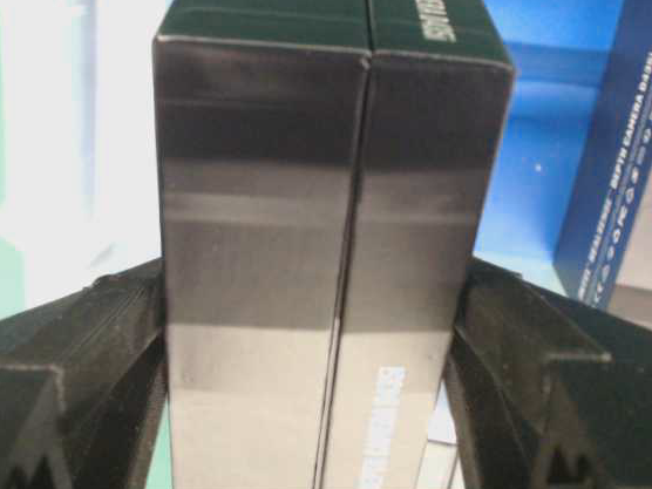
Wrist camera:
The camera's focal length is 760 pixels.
the surface at [94, 12] depth (from camera) ... 0.27 m
camera-to-held box @ [328, 244] distance ... 0.12 m
deeper object, the surface at [483, 61] vs the surface at [111, 265] ... the surface at [111, 265]
extra camera distance the surface at [82, 141] compared to the surface at [175, 228] ... 0.16 m
more distant: the surface at [150, 305] or the surface at [226, 87] ... the surface at [150, 305]
the surface at [111, 265] distance from the held box @ [328, 244] ... 0.22 m
dist the surface at [226, 87] to the surface at [483, 61] ... 0.03 m
